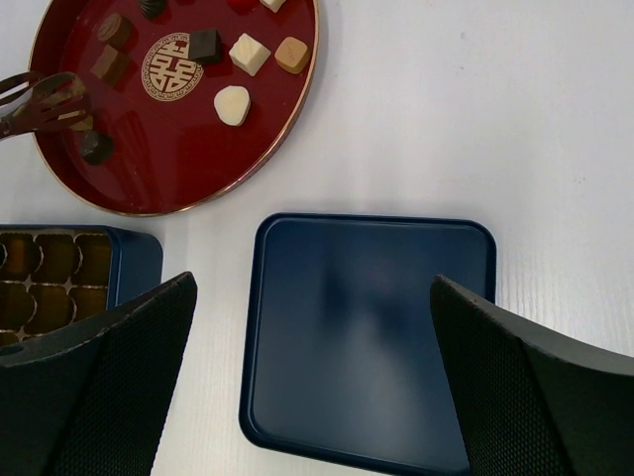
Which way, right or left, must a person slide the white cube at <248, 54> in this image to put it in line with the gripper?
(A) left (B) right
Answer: (B)
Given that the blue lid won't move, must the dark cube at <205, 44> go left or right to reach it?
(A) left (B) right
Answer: (B)
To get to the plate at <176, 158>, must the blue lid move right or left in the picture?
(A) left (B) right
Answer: (A)
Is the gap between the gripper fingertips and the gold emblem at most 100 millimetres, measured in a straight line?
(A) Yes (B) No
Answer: (B)
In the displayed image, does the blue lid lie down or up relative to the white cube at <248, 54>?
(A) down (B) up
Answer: (A)
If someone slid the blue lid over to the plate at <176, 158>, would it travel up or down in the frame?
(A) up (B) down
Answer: (A)
